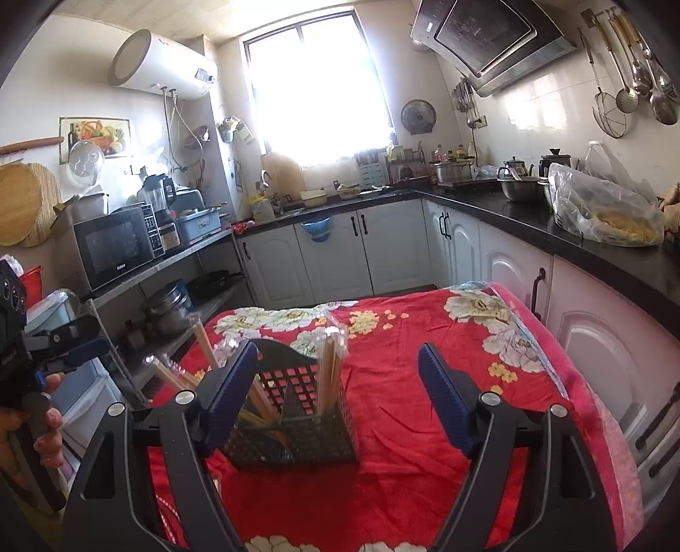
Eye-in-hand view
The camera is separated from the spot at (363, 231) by 161.7 centimeters.
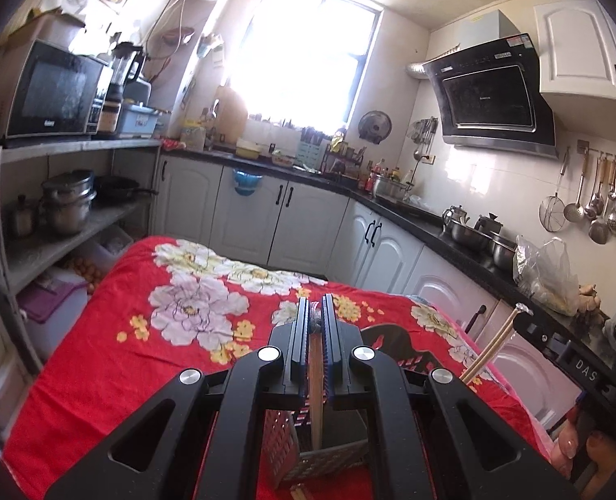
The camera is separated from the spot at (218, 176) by 141.1 centimeters.
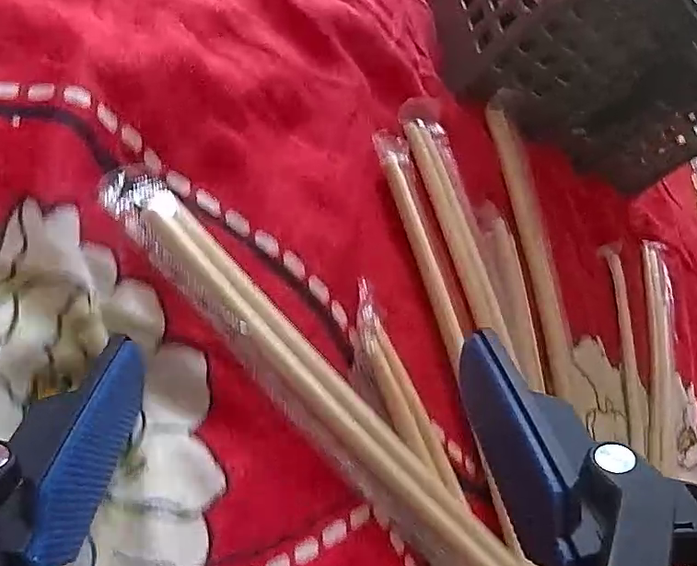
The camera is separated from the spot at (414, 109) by 20.2 centimeters.
